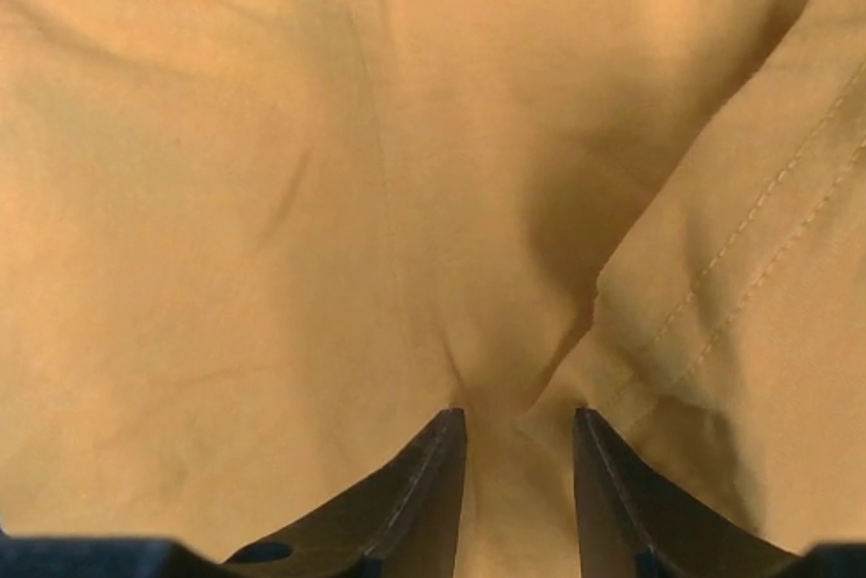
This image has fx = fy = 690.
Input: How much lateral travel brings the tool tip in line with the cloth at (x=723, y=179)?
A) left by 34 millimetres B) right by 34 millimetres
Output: B) right by 34 millimetres
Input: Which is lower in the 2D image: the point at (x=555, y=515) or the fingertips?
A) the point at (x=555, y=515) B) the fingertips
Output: A) the point at (x=555, y=515)
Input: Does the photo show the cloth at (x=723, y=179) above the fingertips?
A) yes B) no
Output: A) yes
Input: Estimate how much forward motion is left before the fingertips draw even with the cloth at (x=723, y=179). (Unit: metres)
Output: 0.012 metres.
